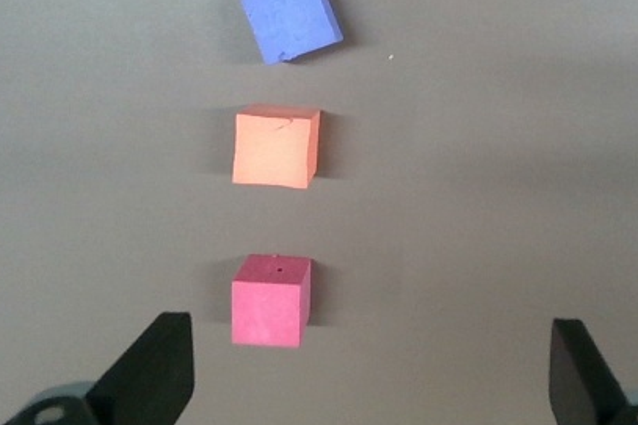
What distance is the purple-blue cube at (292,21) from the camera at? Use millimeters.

486 mm.

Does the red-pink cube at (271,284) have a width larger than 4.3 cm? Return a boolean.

True

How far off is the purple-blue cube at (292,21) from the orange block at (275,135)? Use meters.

0.094 m.

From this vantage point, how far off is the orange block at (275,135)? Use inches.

19.7 in.

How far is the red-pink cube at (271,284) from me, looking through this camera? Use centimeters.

52.3 cm.

